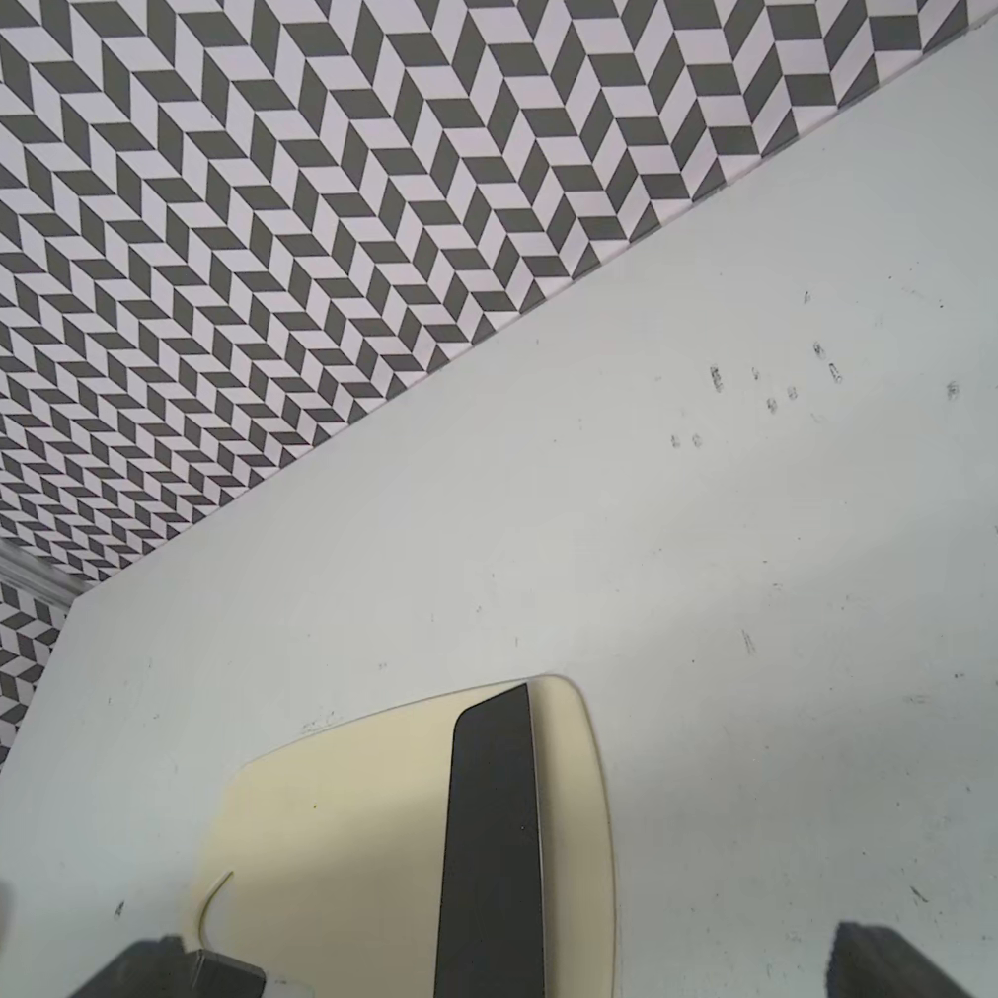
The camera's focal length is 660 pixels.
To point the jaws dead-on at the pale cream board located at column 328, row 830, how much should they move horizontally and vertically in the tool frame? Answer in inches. left: 2.4 in, down: 7.6 in
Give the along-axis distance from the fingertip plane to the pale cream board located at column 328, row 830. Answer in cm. 20.1 cm
